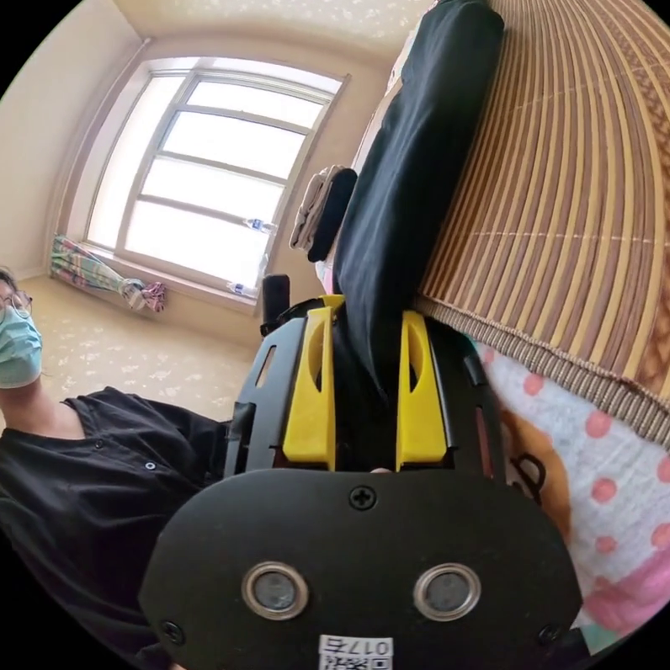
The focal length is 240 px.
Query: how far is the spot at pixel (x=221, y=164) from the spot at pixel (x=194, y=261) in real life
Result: approx. 0.92 m
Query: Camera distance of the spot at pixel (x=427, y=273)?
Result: approx. 0.17 m
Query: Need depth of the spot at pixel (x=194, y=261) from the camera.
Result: approx. 1.91 m
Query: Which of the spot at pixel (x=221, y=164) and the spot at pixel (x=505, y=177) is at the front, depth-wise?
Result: the spot at pixel (x=505, y=177)
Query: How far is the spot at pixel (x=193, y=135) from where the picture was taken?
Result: approx. 1.52 m
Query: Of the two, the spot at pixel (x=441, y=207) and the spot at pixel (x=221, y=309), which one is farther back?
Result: the spot at pixel (x=221, y=309)
